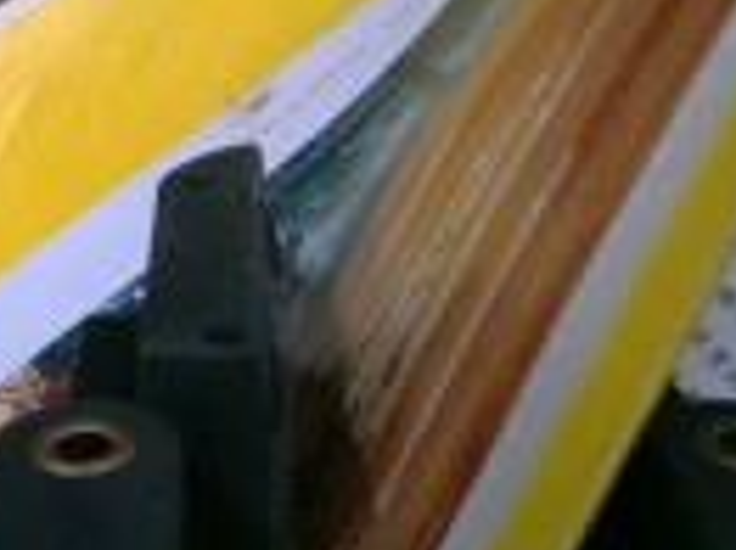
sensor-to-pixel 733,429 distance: 2.9 in
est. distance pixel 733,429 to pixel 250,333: 1.2 in
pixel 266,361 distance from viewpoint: 3.1 in
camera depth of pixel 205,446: 3.1 in
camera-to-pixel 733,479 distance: 2.7 in
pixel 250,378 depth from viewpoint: 3.1 in
